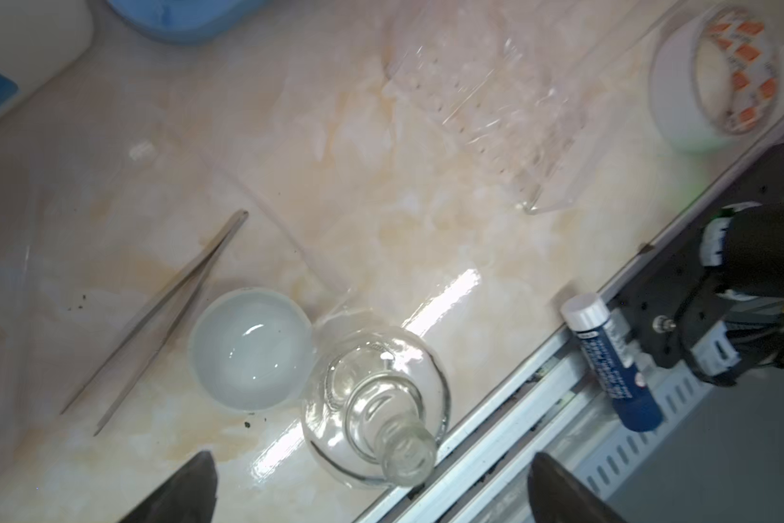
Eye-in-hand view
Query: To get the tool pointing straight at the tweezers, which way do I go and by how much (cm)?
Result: That's 9.3 cm left and 1.6 cm up.
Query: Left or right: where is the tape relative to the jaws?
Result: Right, that's it.
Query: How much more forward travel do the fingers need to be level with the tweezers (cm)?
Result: 11.1 cm from the fingertips.
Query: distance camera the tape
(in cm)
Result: I'd estimate 23.7 cm.
